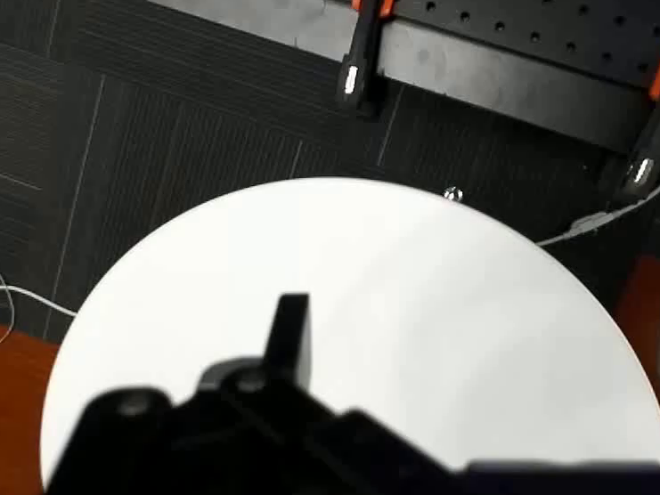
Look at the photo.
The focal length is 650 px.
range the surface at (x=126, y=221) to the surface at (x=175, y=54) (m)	0.325
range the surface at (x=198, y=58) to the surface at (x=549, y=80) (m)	0.775
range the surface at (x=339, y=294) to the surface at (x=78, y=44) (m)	0.918
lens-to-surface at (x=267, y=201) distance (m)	0.572
